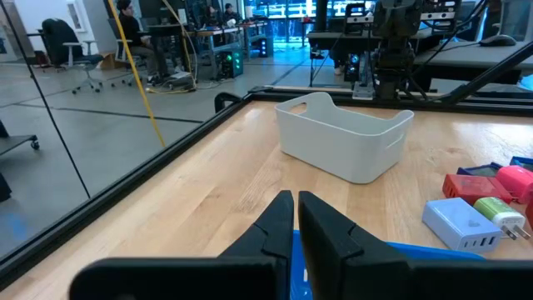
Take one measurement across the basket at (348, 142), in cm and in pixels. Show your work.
Actual size ≈ 20.9 cm
Opposite edges: (278, 124), (402, 151)
Size in pixels = sqrt((402 - 278)^2 + (151 - 124)^2) = 127 px
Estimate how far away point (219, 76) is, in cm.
501.7
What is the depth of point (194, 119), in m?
3.280
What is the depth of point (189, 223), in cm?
34.0
